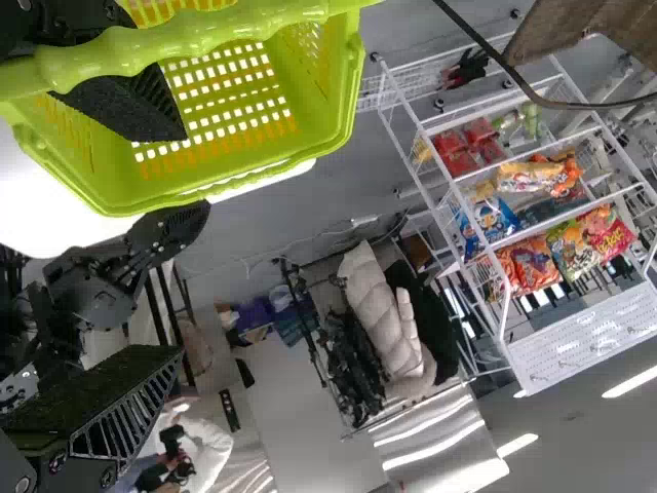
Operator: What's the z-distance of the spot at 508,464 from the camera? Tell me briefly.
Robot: Maybe 4.56 m.
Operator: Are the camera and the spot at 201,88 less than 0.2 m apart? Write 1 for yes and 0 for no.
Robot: 0
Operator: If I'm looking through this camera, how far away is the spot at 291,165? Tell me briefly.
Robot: Close to 0.43 m.
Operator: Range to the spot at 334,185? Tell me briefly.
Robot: Around 2.70 m.
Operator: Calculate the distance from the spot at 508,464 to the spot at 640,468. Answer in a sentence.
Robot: It's about 1.44 m.
